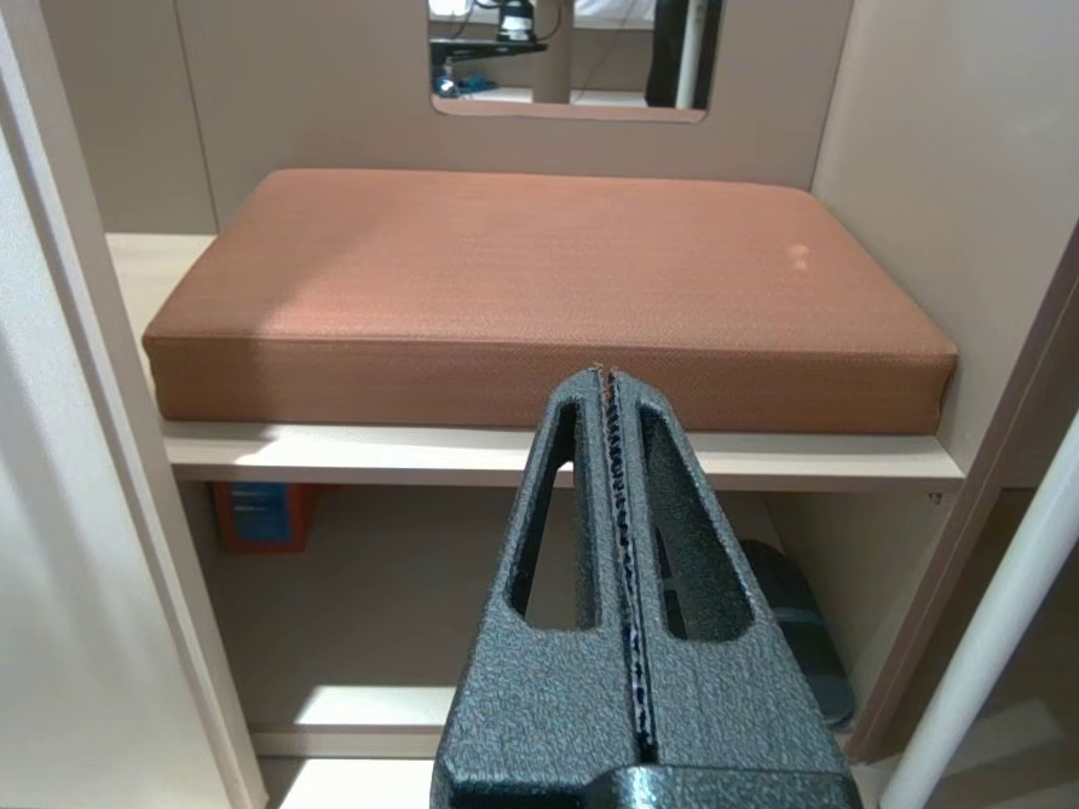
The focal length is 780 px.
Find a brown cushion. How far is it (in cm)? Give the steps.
Location: (537, 278)
Edge pixels: (172, 293), (921, 309)
Span in the image = sqrt((921 - 172)**2 + (309 - 293)**2) = 749 px
Physical span ~ 67.1 cm
Depth = focal length * physical span / span in the image = 780 * 67.1 / 749 = 69.9 cm
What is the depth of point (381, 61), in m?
0.918
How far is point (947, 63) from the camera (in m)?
0.690
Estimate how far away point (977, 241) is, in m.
0.644
